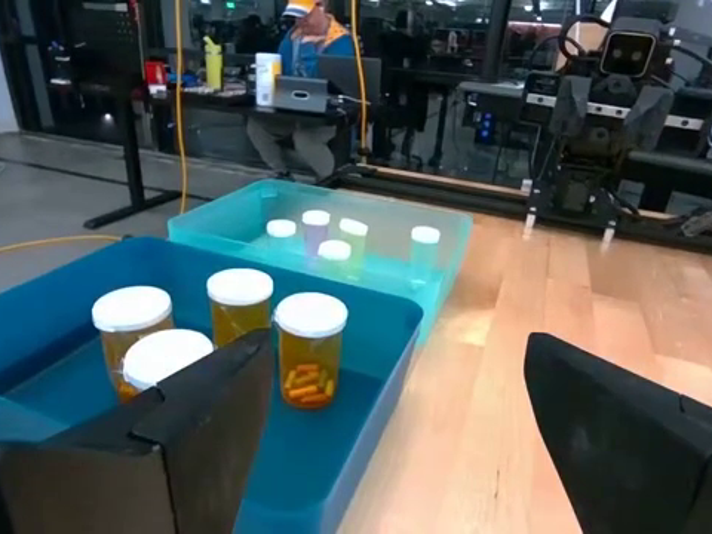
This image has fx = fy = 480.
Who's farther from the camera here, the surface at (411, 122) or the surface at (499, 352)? The surface at (411, 122)
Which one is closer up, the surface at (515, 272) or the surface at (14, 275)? The surface at (515, 272)
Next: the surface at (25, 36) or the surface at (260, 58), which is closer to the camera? The surface at (260, 58)
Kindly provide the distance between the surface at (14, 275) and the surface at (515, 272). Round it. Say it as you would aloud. Two hundred forty centimetres
